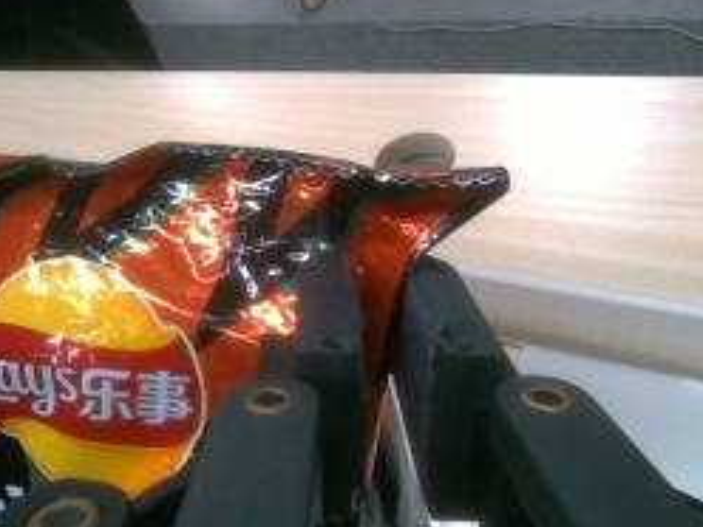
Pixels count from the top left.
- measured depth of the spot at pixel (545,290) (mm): 265
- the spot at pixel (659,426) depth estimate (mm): 255
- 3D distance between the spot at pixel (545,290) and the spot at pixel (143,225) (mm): 194
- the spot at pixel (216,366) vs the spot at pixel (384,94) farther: spot at pixel (384,94)
